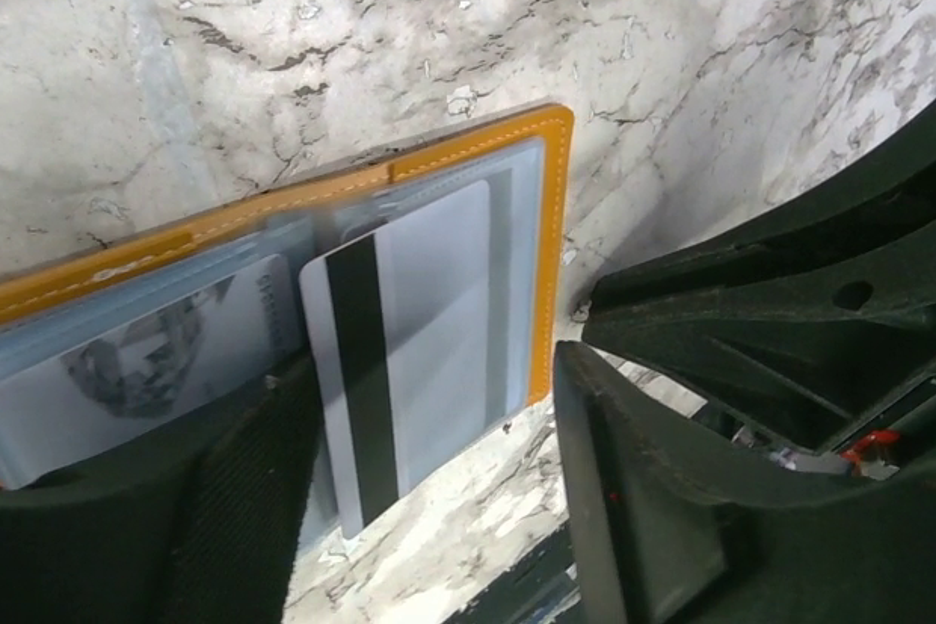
The grey black-striped plastic card at (406, 327) — how far ahead of the fingertips along the approach axis? In centimeters, please.
1.0

